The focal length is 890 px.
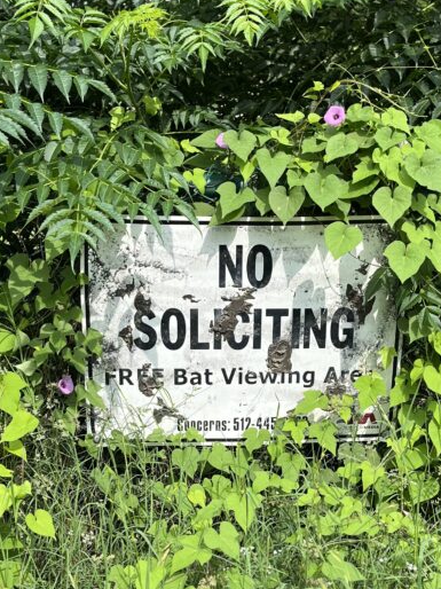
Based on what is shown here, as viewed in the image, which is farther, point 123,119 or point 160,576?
point 123,119

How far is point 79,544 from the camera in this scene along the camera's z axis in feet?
7.60

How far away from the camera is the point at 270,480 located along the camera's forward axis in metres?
2.34

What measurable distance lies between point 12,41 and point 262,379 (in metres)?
1.21

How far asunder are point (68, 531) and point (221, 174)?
3.44 ft

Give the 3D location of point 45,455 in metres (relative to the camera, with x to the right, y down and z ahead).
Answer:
(-0.48, 0.44, 2.44)

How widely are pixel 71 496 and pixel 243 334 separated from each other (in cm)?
65

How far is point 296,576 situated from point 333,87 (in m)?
1.35

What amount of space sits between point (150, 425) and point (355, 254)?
745 mm

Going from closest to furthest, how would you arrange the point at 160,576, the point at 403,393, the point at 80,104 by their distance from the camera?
the point at 160,576 → the point at 403,393 → the point at 80,104

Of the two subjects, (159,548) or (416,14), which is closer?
(159,548)

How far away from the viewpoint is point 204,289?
2.48 m

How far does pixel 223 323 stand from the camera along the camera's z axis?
8.18 feet

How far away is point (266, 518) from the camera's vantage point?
2.38 metres

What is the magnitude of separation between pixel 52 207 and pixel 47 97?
723mm

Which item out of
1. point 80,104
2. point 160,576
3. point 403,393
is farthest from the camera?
point 80,104

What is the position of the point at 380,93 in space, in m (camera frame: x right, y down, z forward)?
(0.45, -0.57, 2.54)

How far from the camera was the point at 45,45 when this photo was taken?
267 centimetres

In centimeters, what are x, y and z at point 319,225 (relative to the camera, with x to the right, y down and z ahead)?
(28, -19, 249)

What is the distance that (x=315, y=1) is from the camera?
2429 millimetres

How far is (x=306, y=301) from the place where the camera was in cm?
250

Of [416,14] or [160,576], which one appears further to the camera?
[416,14]

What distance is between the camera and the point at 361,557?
2290mm
